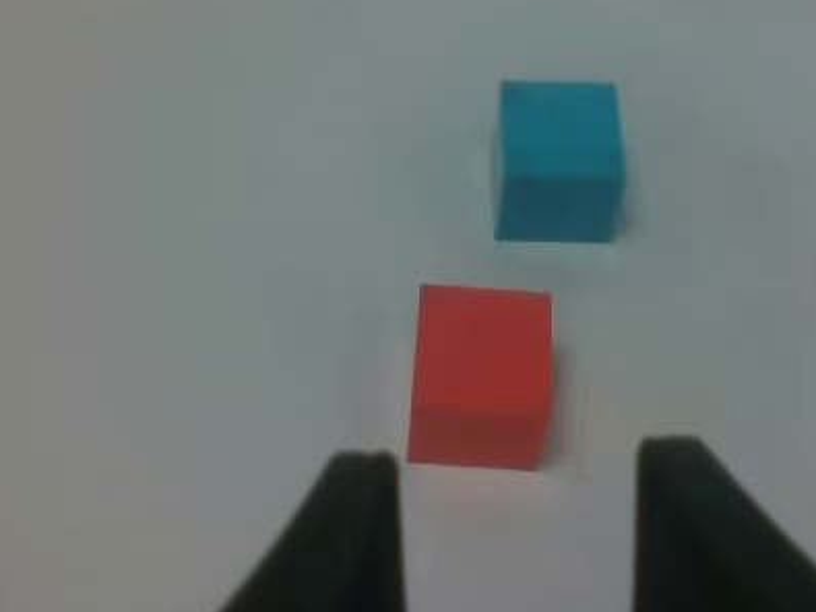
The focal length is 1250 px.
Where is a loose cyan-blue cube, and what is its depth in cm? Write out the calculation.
Location: (558, 160)
Edge pixels: (559, 240), (563, 81)
Apparent span = sqrt((563 - 559)^2 + (240 - 81)^2) = 159 px
Physical span ≈ 5.5 cm
Depth = focal length * physical span / apparent span = 1250 * 5.5 / 159 = 43.2 cm
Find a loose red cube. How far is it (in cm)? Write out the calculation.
Location: (482, 377)
Edge pixels: (478, 465), (489, 288)
Apparent span = sqrt((489 - 478)^2 + (465 - 288)^2) = 177 px
Physical span ≈ 5.4 cm
Depth = focal length * physical span / apparent span = 1250 * 5.4 / 177 = 38.1 cm
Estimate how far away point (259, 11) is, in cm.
49.7
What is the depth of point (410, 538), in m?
0.370
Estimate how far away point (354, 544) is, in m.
0.096
